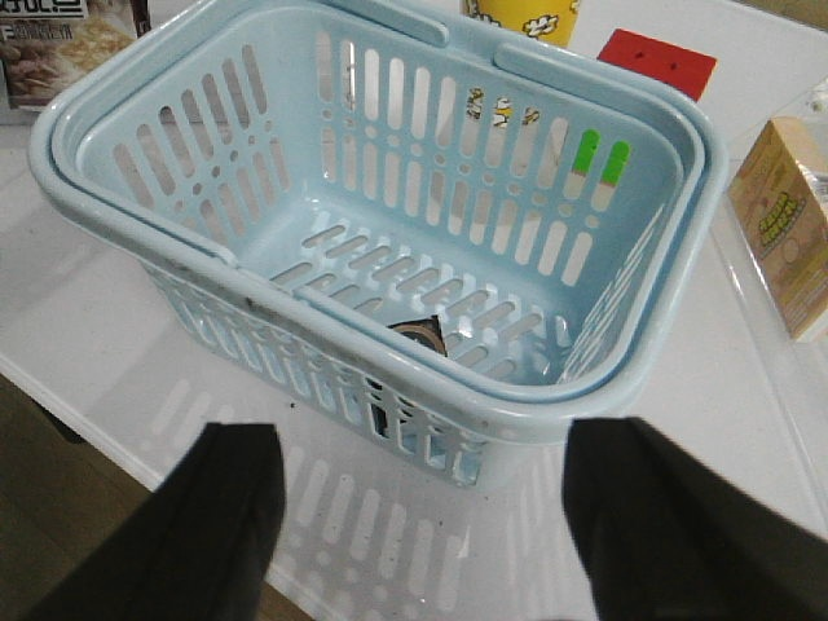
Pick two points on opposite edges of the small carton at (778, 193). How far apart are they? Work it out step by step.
Physical span ≈ 14.6 cm
Opposite edges: (778, 118), (778, 308)
Span in pixels = 308 − 118 = 190 px
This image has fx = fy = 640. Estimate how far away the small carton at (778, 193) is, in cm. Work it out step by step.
Depth = focal length × physical span ÷ span in pixels = 640 × 14.6 ÷ 190 = 49.2 cm
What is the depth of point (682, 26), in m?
0.724
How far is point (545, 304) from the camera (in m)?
0.481
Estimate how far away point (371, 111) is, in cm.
46.4
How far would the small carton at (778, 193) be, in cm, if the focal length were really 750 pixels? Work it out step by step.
Depth = focal length × physical span ÷ span in pixels = 750 × 14.6 ÷ 190 = 57.6 cm
